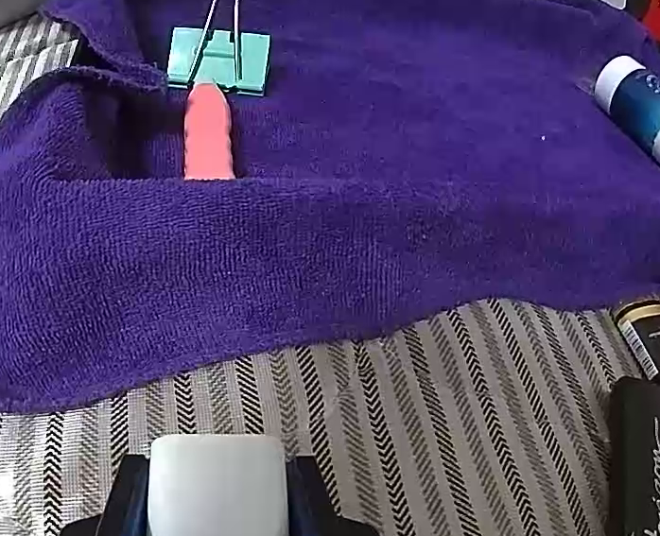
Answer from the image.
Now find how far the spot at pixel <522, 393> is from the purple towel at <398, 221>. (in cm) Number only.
5.9

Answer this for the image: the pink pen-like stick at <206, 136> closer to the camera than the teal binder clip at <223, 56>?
yes

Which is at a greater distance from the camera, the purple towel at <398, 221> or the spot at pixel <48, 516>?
purple towel at <398, 221>

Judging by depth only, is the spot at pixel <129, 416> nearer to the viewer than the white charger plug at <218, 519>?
no

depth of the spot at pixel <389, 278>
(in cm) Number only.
15.1

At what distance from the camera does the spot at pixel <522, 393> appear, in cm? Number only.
15.3

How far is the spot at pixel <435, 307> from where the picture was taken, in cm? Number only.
16.3

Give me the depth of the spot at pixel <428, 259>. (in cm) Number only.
15.3

